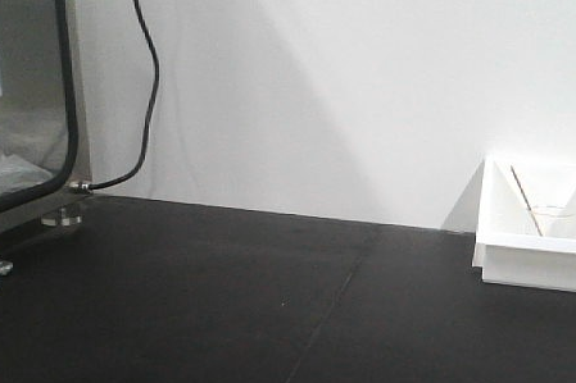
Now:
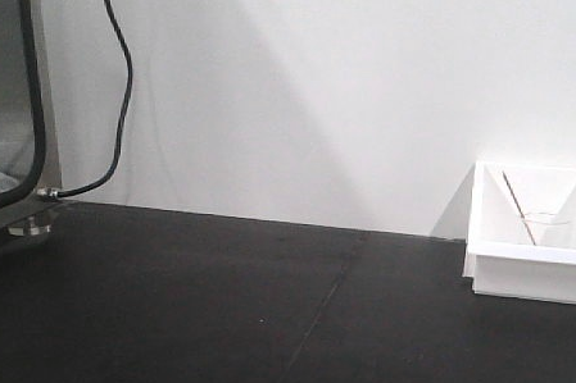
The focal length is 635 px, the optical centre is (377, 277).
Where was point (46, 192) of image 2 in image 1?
[78, 185]
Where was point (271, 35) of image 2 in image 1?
[290, 36]
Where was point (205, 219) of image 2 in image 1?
[226, 212]
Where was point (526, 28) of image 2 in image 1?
[535, 30]
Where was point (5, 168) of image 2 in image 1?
[40, 162]
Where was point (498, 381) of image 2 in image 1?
[505, 360]
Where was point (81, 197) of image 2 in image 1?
[109, 191]
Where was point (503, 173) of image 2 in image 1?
[512, 168]
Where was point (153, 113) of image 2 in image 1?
[177, 111]
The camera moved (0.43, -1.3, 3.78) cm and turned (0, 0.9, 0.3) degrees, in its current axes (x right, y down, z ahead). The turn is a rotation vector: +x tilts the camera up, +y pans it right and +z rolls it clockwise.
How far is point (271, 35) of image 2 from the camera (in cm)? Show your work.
In image 1: (290, 36)
Lens distortion: small
Corrected for the turn = (290, 36) rotated by (0, -0.9, -0.3) degrees = (279, 36)
Shift in x = 279 − 271 = 8 px, too small to triangulate
Estimated depth ≈ 82.9 cm
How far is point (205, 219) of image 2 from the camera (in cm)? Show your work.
In image 1: (226, 212)
Lens distortion: small
Corrected for the turn = (226, 212) rotated by (0, -0.9, -0.3) degrees = (215, 213)
Shift in x = 215 − 205 = 10 px
Pixels from centre = 215 − 377 = -162 px
Depth = (focal length × move right − pixels from centre × move ahead) ÷ shift = (635 × 0.43 − (-162) × 3.78) ÷ 10 = (273.05 − (-612.36)) ÷ 10 = 885.41 ÷ 10 = 88.5 cm
